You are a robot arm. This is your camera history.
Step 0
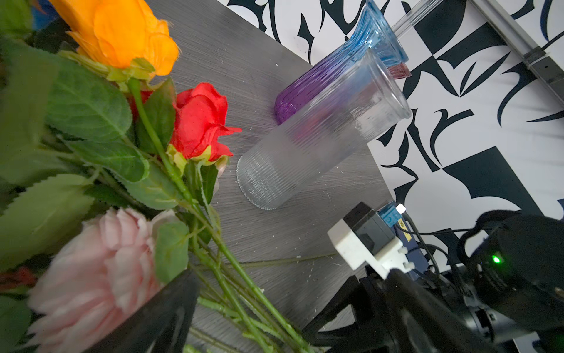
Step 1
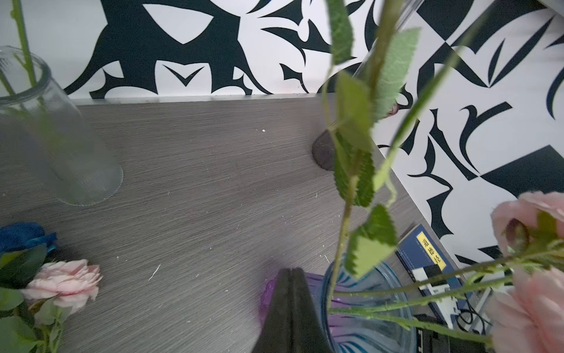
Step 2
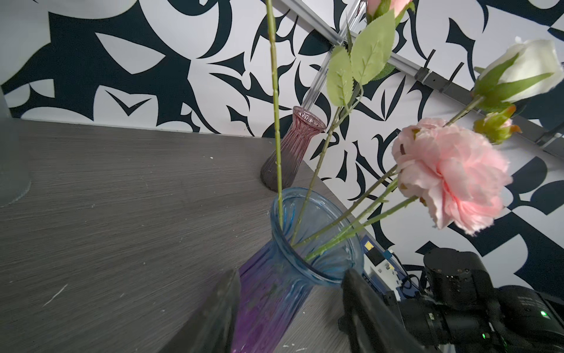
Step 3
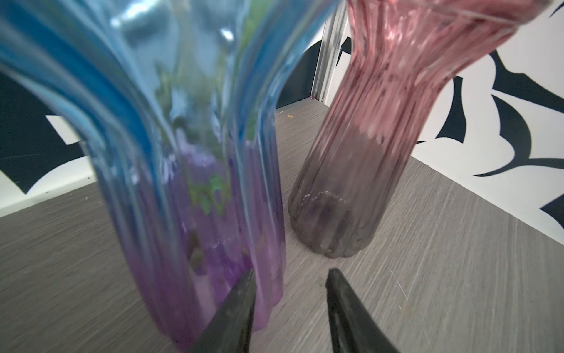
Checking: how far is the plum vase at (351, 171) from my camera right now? 16.2 centimeters
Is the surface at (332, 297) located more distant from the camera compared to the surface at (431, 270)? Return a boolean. False
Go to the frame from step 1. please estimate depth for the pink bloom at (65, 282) 22.8 centimeters
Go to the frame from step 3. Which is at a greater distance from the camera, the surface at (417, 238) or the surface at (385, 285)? The surface at (417, 238)
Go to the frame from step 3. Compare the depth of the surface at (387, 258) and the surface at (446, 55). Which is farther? The surface at (387, 258)
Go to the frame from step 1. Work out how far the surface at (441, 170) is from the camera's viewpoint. 60.3 centimeters
